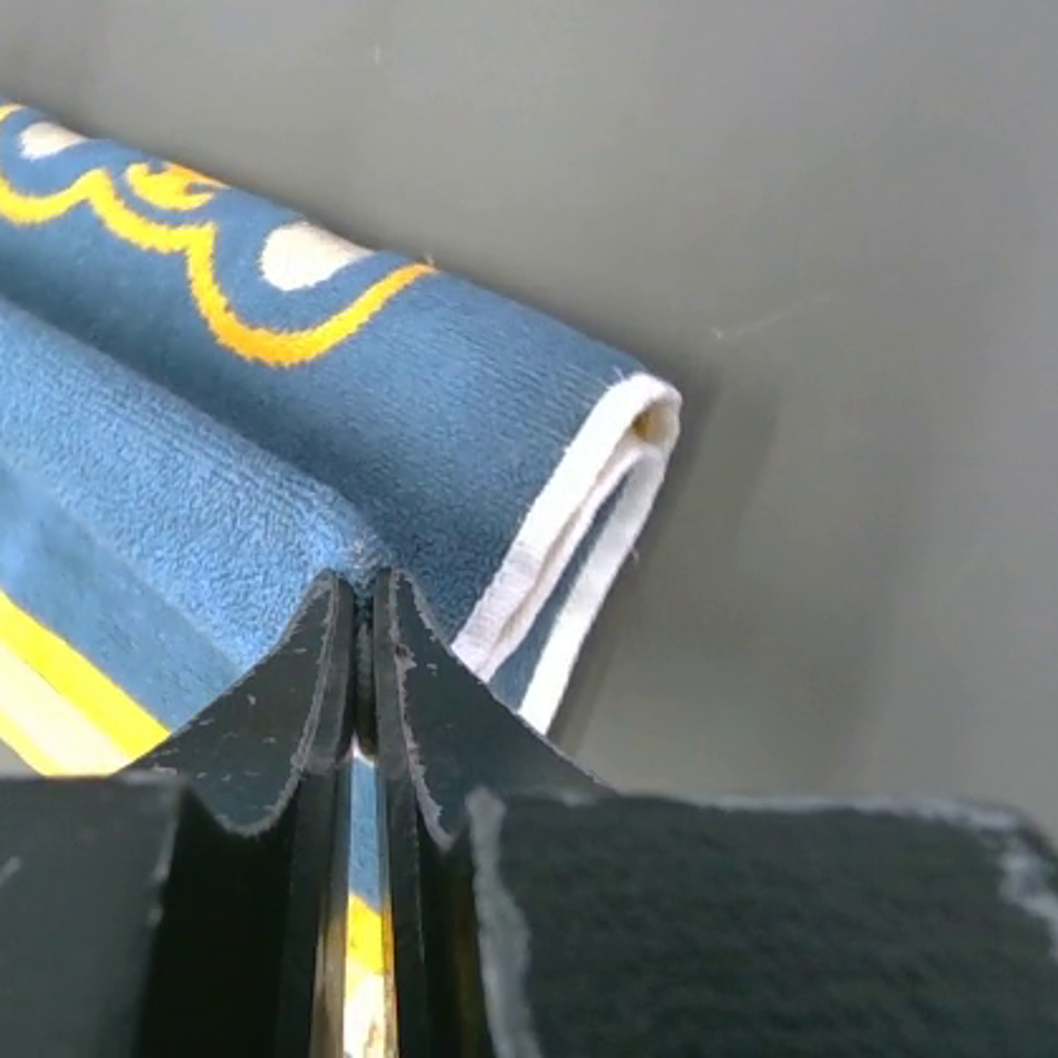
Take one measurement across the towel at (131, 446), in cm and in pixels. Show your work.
True span ≈ 14.8 cm
Opposite edges: (13, 746), (234, 187)
Apparent span = √((234 - 13)² + (746 - 187)²) = 601 px
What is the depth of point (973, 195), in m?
0.165
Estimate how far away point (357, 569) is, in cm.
14.3
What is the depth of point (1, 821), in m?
0.033
